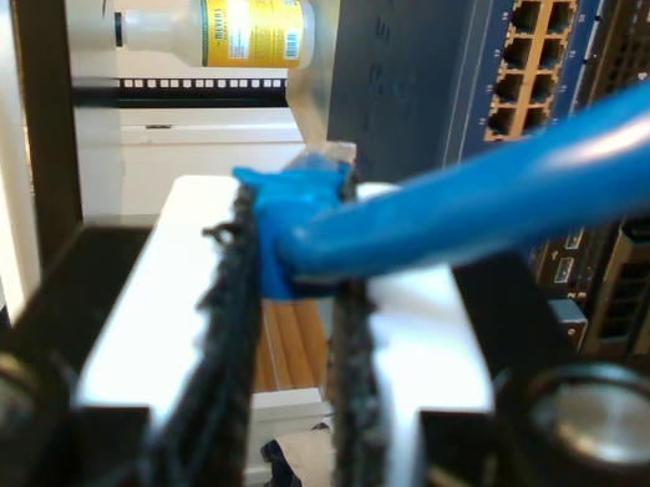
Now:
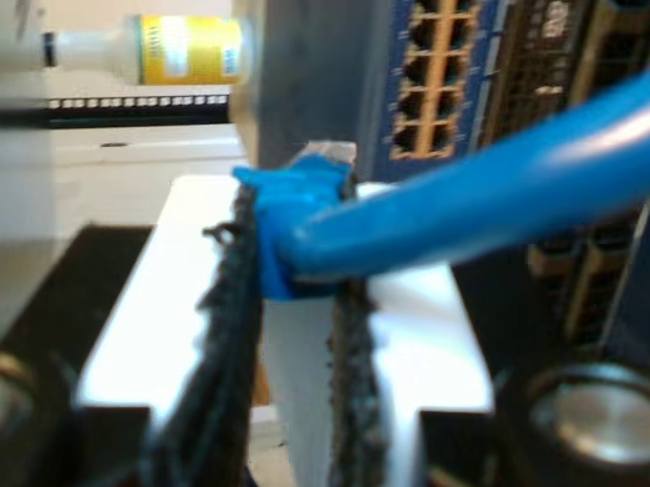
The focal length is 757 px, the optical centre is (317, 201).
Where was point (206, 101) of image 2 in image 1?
[261, 84]
